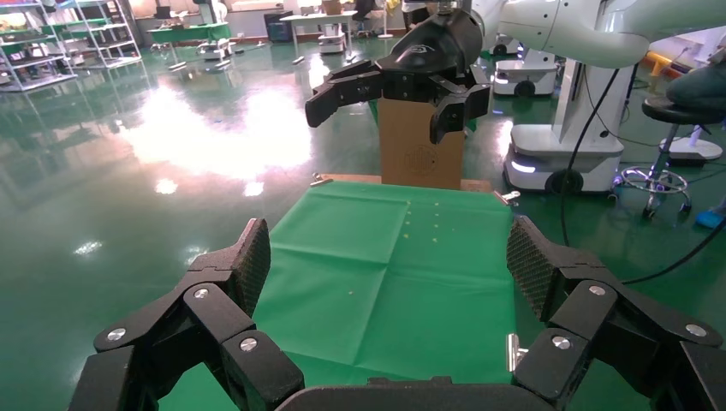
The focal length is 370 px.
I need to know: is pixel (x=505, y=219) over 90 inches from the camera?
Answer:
no
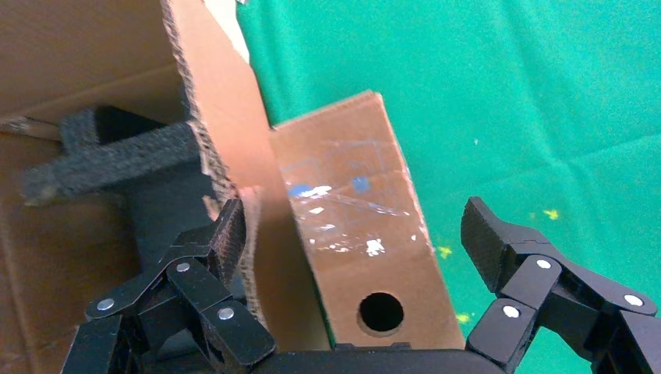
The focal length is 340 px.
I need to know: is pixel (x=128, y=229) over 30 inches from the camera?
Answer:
no
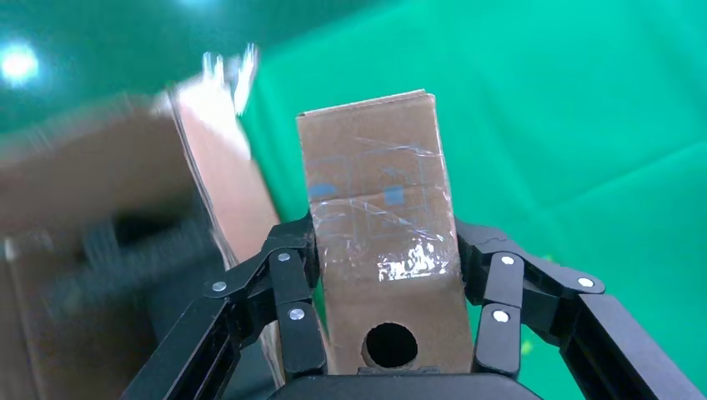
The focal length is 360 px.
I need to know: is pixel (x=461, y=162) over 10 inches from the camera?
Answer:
yes
